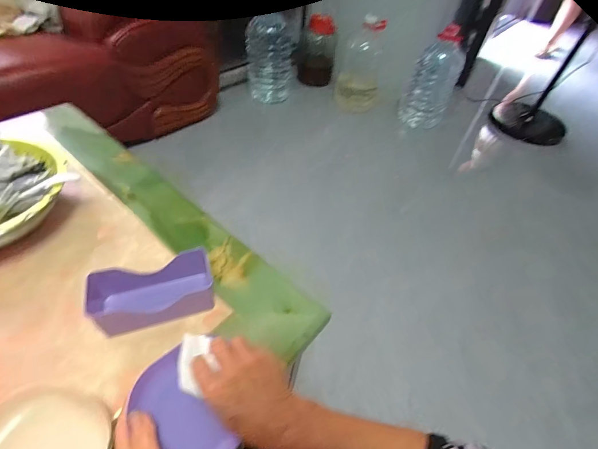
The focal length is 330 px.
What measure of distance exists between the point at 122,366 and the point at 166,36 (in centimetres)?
137.5

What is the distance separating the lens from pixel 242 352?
0.347 metres

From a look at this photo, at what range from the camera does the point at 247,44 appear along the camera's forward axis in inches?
65.00

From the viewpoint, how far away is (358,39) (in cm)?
162.0

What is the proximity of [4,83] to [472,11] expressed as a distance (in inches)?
78.61

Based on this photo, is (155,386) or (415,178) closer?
(155,386)

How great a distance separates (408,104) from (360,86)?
277 millimetres

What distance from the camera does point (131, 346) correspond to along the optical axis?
0.415 metres

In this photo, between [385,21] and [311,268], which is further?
[311,268]

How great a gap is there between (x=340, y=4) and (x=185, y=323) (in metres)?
1.737

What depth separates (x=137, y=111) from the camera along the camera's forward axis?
1358 mm

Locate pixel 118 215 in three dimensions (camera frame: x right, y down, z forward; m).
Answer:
(-0.305, -0.015, 0.565)

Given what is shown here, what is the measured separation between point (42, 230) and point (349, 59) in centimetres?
158.0

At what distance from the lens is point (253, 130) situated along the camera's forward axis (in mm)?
1852

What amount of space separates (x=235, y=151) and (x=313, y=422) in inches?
66.89

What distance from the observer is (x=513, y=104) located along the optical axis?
1.973 metres

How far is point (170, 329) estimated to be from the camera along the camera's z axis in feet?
1.423

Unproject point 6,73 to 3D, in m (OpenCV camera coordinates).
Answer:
(-0.897, -0.462, 1.020)

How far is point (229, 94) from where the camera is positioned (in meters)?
1.730

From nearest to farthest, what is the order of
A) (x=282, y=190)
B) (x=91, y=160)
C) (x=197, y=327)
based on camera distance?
(x=197, y=327) → (x=91, y=160) → (x=282, y=190)

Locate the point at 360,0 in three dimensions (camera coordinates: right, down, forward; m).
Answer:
(0.287, -1.042, 1.551)

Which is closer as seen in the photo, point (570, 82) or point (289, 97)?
point (289, 97)

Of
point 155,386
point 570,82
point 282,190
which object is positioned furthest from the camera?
point 570,82
